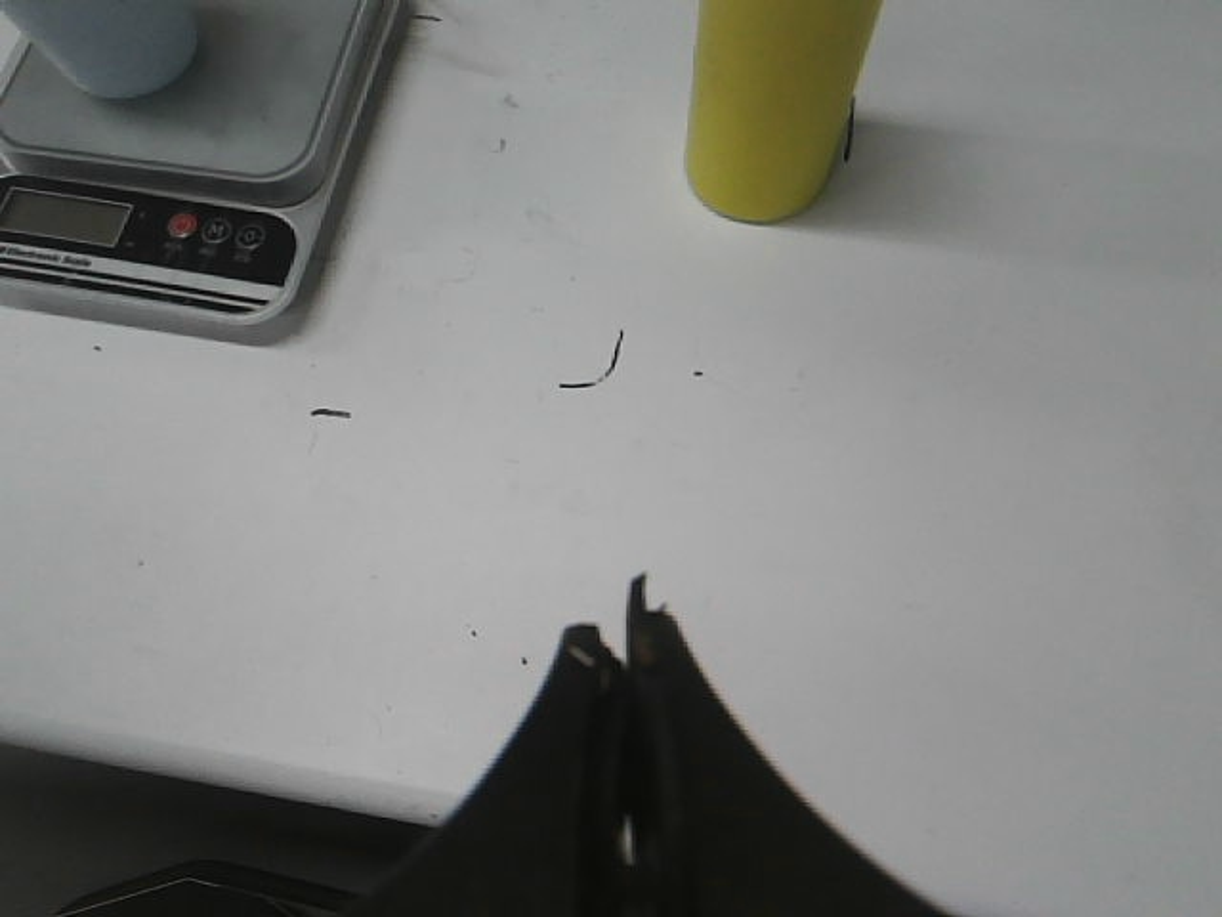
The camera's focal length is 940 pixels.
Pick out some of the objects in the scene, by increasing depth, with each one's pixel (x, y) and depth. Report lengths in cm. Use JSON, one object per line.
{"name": "yellow cup", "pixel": [774, 81], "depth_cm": 33.0}
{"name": "silver digital scale", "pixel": [207, 197], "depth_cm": 39.5}

